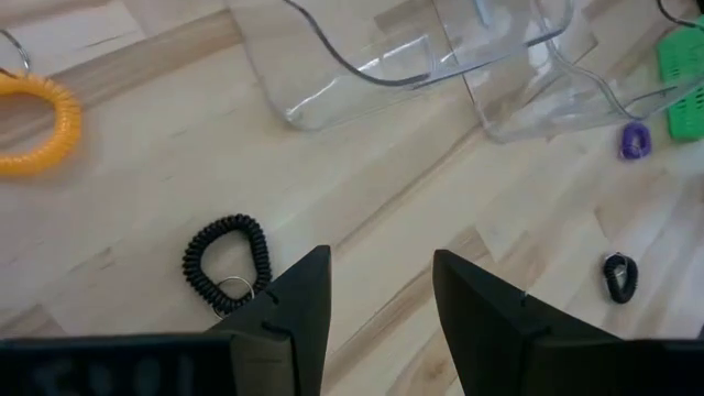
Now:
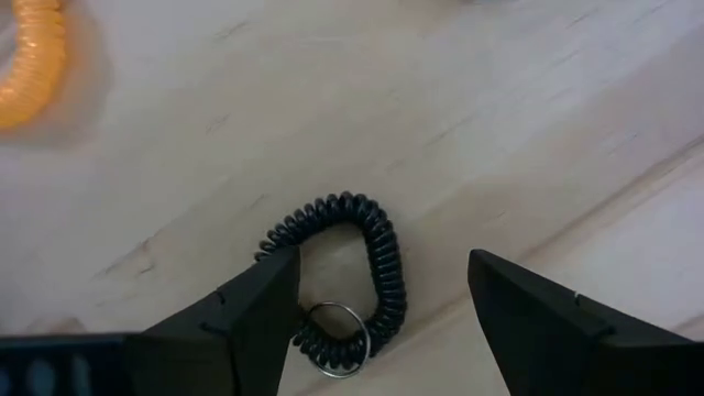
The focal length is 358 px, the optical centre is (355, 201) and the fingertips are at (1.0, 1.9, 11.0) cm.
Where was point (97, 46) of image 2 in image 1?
[99, 134]
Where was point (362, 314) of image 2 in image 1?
[250, 283]
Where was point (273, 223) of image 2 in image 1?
[196, 231]
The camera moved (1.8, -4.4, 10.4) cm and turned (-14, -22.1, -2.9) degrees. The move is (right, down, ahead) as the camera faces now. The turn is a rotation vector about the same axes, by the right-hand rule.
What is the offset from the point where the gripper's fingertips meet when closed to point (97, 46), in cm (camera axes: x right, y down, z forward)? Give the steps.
In image 1: (99, 134)
Lens distortion: small
Without the rotation = (99, 134) rotated by (14, 22.1, 2.9) degrees = (264, 48)
Parallax in x = 264 - 97 = 167 px
Pixels from centre = 264 - 355 = -91 px
Depth = (focal length * move right - pixels from centre * move ahead) / parallax = (358 * 1.8 - (-91) * 10.4) / 167 = (644.4 - (-946.4)) / 167 = 1590.8 / 167 = 9.5 cm
Right of the camera: about -7.0 cm
Down from the camera: about -4.2 cm
Offset = (right, down, depth) - fingertips = (-7.0, -4.2, 9.5) - (1.0, 1.9, 11.0) = (-8.0, -6.1, -1.5) cm
Would closing now pinch that exact spot? no
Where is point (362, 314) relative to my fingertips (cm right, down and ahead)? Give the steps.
In image 1: (250, 283)
Lens distortion: small
Without the rotation = (250, 283) rotated by (14, 22.1, 2.9) degrees = (391, 190)
Parallax in y = 190 - 314 = -124 px
Pixels from centre = 190 - 201 = -11 px
Depth = (focal length * move down - pixels from centre * move ahead) / parallax = (358 * (-4.4) - (-11) * 10.4) / (-124) = (-1575.2 - (-114.4)) / (-124) = -1460.8 / (-124) = 11.8 cm
Right of the camera = (x - centre x) * depth / focal length = (362 - 355) * 11.8 / 358 = 0.2 cm
Down from the camera = (y - centre y) * depth / focal length = (314 - 201) * 11.8 / 358 = 3.7 cm
Offset = (right, down, depth) - fingertips = (0.2, 3.7, 11.8) - (1.0, 1.9, 11.0) = (-0.8, 1.8, 0.8) cm
Would closing now pinch that exact spot? no
